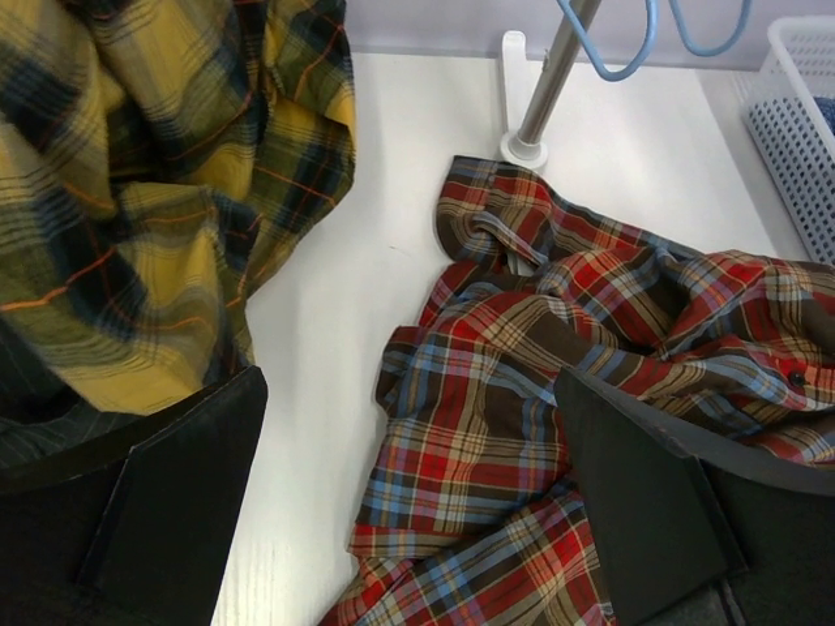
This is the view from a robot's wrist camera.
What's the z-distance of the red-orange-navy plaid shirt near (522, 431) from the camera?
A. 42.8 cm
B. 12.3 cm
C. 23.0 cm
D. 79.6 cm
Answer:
A.
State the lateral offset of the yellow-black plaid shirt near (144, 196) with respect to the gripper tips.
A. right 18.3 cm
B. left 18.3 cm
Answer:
B.
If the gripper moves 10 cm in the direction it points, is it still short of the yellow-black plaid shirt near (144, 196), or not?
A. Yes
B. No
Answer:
A.
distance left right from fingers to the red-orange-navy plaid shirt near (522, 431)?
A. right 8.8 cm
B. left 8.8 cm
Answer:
A.
